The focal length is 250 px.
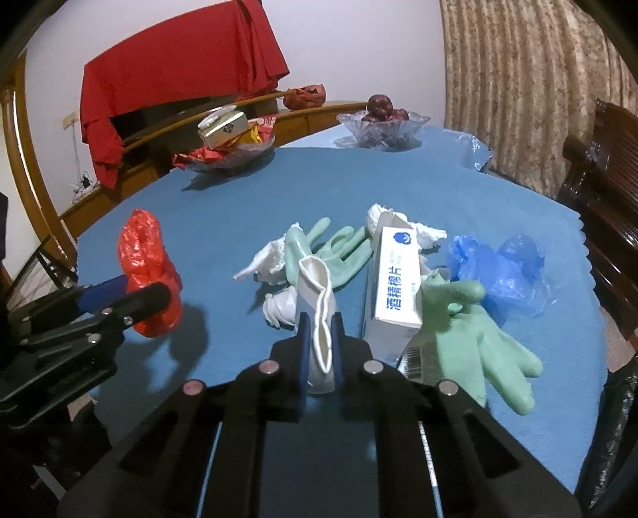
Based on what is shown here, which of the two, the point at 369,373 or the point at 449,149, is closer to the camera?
the point at 369,373

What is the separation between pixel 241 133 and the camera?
1.813 feet

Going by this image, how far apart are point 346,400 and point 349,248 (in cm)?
20.7

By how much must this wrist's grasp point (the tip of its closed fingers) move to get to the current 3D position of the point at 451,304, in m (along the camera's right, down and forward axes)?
(0.084, -0.008, 0.013)

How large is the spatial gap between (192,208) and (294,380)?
0.501 meters

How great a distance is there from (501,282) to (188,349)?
280mm

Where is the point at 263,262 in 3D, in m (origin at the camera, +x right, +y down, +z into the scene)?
(-0.052, 0.001, 0.222)

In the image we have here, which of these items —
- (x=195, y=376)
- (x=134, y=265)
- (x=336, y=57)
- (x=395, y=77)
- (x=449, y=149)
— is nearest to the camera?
(x=134, y=265)

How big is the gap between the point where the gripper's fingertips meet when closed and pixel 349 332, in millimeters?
84

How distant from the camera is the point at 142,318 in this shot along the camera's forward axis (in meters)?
0.113

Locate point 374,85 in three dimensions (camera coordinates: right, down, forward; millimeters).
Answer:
(437, -1412, 1564)

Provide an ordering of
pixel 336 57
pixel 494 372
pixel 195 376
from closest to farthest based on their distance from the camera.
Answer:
pixel 494 372, pixel 195 376, pixel 336 57

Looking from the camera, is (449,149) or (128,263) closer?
(128,263)

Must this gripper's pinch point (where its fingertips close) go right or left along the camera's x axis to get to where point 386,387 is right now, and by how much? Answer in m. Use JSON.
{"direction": "right", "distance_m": 0.020}

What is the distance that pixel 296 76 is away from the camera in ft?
4.373

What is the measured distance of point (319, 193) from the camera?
42.0cm

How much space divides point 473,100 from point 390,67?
0.835 m

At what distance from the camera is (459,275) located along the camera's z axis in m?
0.166

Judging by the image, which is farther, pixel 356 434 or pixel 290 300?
pixel 290 300

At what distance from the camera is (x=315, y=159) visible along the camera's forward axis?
1.862 ft

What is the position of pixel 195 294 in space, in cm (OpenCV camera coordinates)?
(-15.0, 4.0, 26.6)

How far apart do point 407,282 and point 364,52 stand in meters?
2.046

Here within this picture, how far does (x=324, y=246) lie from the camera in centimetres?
25.4

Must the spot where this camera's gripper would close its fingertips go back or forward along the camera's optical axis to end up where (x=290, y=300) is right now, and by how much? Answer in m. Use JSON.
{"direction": "forward", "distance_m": 0.079}

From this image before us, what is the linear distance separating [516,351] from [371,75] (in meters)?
2.088

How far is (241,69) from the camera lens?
0.961 meters

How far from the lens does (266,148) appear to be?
1.868 ft
